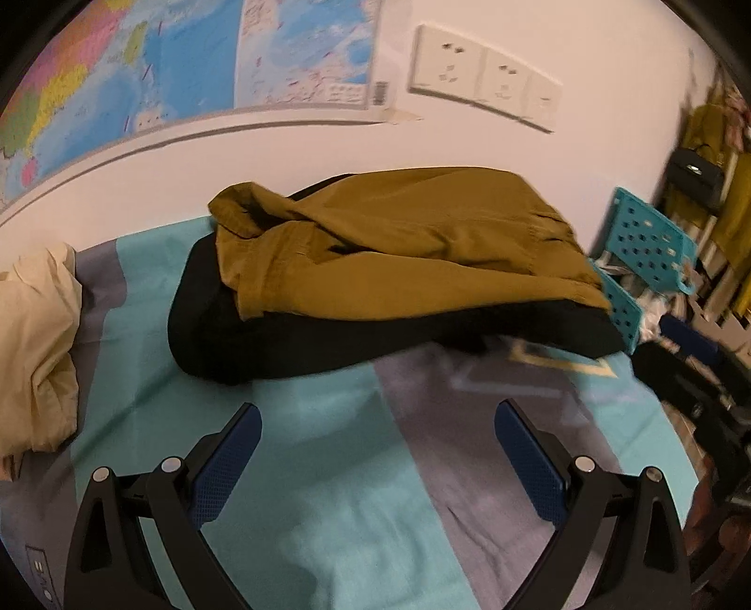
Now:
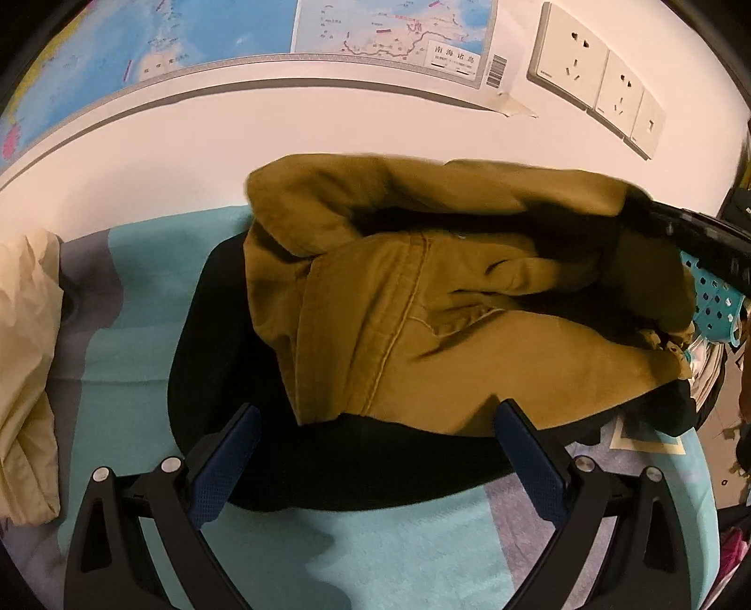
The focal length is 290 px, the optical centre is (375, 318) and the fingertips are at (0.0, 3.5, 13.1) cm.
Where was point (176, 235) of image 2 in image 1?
[165, 240]
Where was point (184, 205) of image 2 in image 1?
[170, 219]
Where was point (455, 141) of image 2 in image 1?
[355, 150]
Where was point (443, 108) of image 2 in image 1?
[343, 128]
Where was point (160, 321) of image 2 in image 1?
[157, 298]
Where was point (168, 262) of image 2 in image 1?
[160, 259]
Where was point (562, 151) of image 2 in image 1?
[452, 140]
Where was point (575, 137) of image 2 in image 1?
[463, 128]
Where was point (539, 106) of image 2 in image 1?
[423, 110]
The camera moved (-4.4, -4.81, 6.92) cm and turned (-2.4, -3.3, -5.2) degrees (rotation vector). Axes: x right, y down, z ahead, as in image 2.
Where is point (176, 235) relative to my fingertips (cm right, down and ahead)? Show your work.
Same point in image 1: (165, 240)
Lens distortion: too large to triangulate
Depth by eye ≈ 16.5 cm
Right of the camera ≈ -14.2 cm
Down from the camera ≈ -5.9 cm
Offset = (right, down, depth) − fingertips = (-14.2, -5.9, 16.5) − (0.0, 3.5, 13.1) = (-14.2, -9.4, 3.4) cm
Between the fingers? no
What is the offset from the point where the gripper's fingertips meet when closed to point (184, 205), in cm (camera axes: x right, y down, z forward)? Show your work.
Same point in image 1: (170, 219)
Lens distortion: too large to triangulate
Depth by eye ≈ 15.0 cm
Right of the camera ≈ -12.6 cm
Down from the camera ≈ -7.4 cm
Offset = (right, down, depth) − fingertips = (-12.6, -7.4, 15.0) − (0.0, 3.5, 13.1) = (-12.6, -10.9, 1.9) cm
Between the fingers? no
